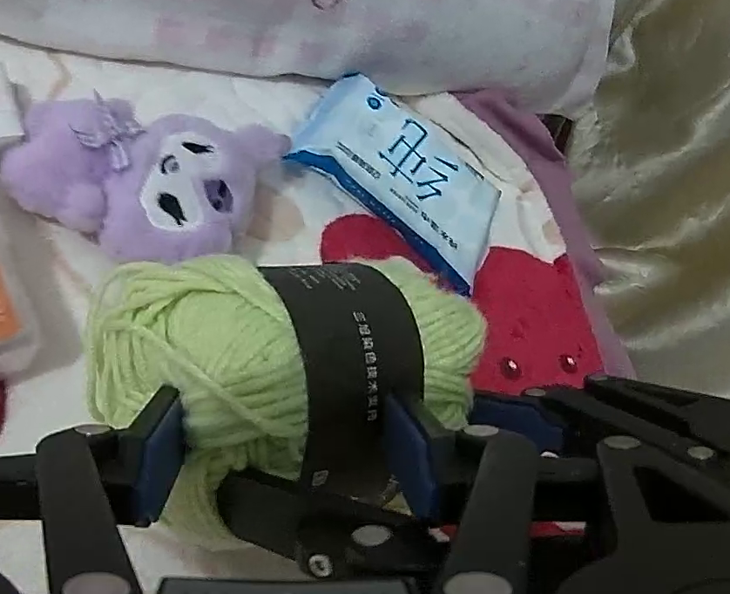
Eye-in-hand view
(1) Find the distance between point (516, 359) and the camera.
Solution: 33.9 cm, roughly.
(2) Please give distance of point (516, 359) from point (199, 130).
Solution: Just about 19.8 cm.
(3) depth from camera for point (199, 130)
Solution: It's about 25.9 cm away.
